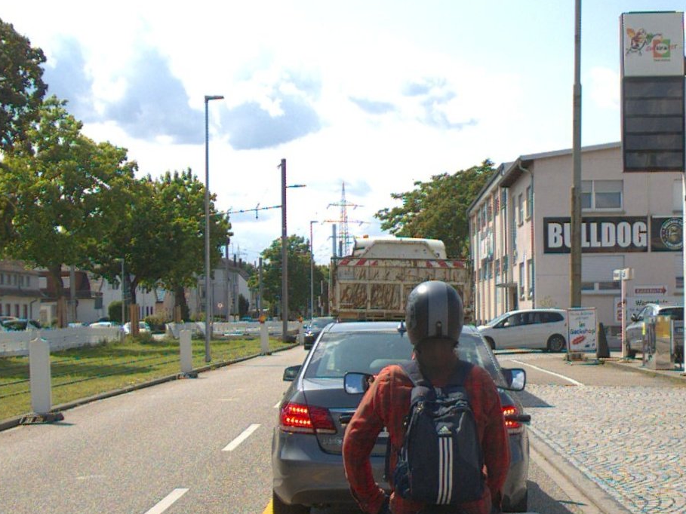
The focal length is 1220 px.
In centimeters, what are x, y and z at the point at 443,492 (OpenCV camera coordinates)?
(37, 84, 448)

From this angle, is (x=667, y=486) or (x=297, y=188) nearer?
(x=667, y=486)

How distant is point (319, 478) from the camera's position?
25.5 ft

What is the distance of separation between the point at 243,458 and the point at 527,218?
39.7 m

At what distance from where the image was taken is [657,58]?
25.3m

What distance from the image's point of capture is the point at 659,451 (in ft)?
42.9

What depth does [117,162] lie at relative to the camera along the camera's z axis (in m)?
59.9

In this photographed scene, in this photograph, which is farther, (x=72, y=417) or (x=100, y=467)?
(x=72, y=417)

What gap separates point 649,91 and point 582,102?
11379 mm

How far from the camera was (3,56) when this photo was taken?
40.5 meters

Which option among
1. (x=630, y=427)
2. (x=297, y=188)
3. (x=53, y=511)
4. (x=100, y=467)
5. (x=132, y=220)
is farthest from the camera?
(x=297, y=188)

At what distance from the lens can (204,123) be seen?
42.2m

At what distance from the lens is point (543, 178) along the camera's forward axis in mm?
49473

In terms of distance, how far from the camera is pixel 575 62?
36.7m

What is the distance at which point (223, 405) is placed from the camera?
68.6 ft

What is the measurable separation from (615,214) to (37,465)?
39024mm

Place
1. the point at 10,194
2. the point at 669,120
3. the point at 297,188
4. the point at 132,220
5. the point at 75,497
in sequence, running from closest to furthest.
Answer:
the point at 75,497 < the point at 669,120 < the point at 10,194 < the point at 132,220 < the point at 297,188

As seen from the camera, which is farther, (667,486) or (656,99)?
(656,99)

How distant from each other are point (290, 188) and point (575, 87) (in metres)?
35.4

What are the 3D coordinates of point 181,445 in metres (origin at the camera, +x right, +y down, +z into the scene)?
(-1.93, 2.16, 14.73)

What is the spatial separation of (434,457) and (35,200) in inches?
2082

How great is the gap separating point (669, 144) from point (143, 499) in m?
17.7

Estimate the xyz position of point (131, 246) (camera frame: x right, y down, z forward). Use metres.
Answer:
(-12.70, -0.62, 74.73)
